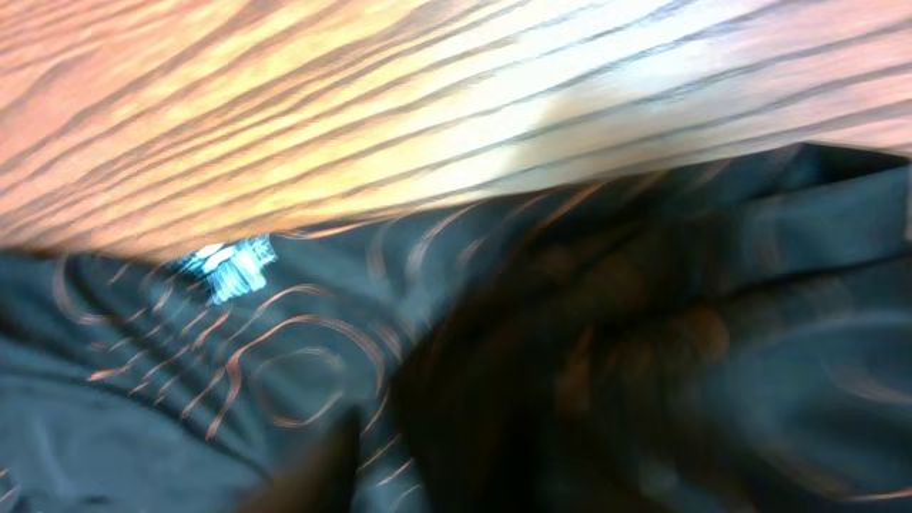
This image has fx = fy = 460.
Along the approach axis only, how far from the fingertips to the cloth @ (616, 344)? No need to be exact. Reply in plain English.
The cloth: 4cm.
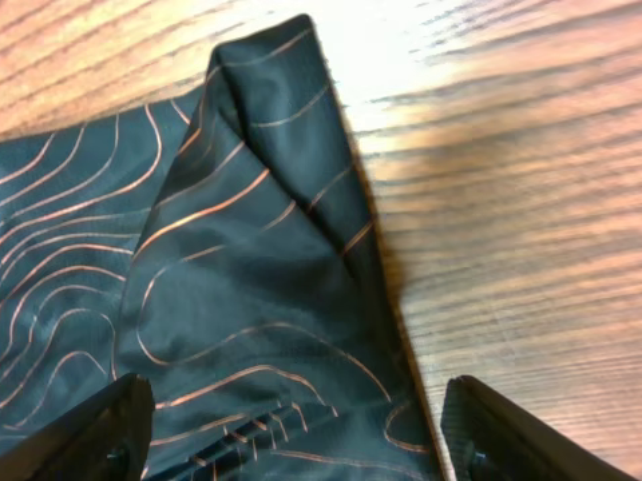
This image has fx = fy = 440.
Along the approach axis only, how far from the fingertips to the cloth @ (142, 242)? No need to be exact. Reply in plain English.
The cloth: 7cm.
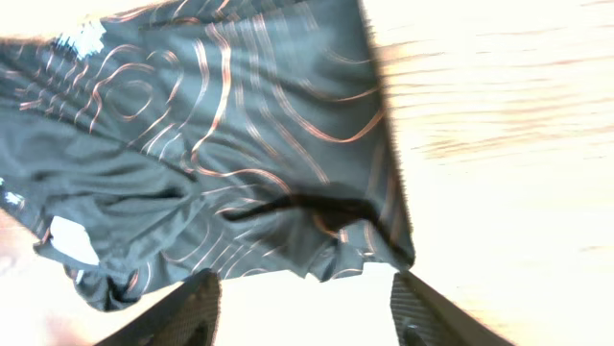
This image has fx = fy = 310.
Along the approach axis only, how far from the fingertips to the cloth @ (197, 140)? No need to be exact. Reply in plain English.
The cloth @ (197, 140): 14cm.
